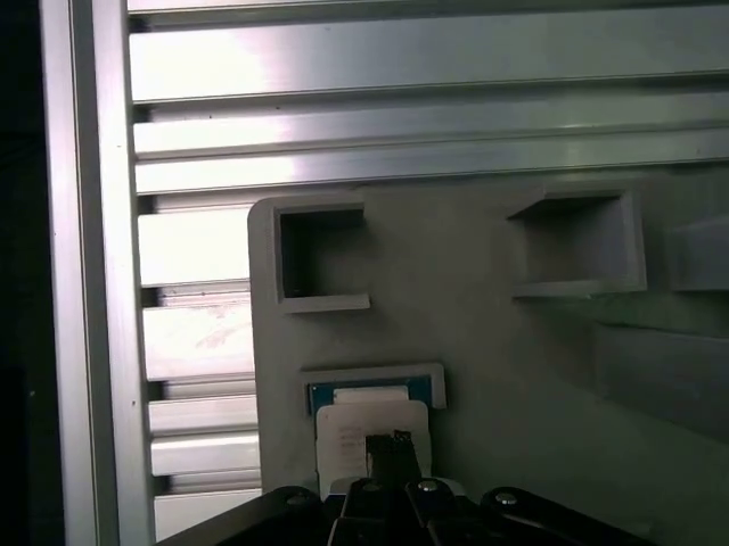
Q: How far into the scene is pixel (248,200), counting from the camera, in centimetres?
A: around 19.5 cm
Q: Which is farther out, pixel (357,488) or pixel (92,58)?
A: pixel (92,58)
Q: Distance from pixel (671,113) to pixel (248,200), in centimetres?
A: around 19.2 cm
